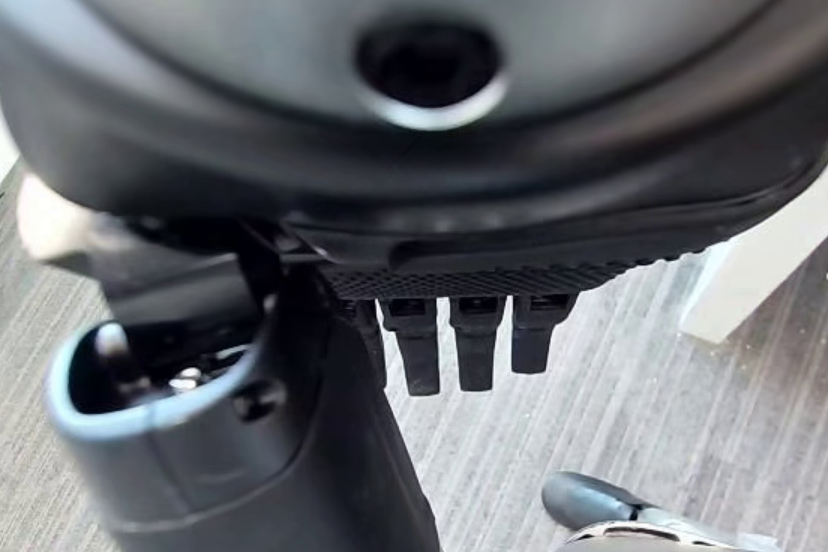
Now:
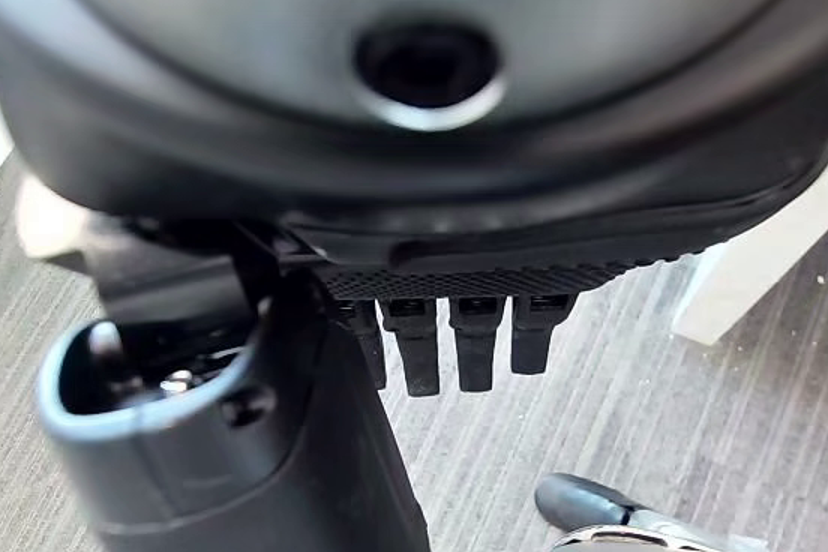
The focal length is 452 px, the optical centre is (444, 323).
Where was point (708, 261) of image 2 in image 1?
[715, 259]
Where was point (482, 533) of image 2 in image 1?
[489, 531]
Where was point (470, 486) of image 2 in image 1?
[477, 485]
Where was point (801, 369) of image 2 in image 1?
[810, 367]
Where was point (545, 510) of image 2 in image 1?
[552, 509]
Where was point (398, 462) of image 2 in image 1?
[406, 458]
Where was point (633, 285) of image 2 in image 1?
[640, 284]
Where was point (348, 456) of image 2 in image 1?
[367, 449]
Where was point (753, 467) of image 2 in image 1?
[762, 465]
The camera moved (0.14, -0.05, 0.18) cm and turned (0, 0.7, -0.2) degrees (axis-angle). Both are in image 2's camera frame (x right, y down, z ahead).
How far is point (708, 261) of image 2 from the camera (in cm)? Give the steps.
Match in image 1: (715, 259)
Lens distortion: small
With the camera's turn undone = (715, 259) rotated by (0, -0.7, 0.2) degrees = (708, 260)
Shift in y = 260 - 261 = -1 px, too small to triangulate
Depth ~ 51.1 cm
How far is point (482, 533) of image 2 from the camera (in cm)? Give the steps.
Match in image 1: (489, 531)
Lens distortion: small
With the camera's turn undone = (489, 531) rotated by (0, -0.7, 0.2) degrees = (483, 531)
Shift in y = 531 - 533 = -2 px, too small to triangulate
Depth ~ 58.8 cm
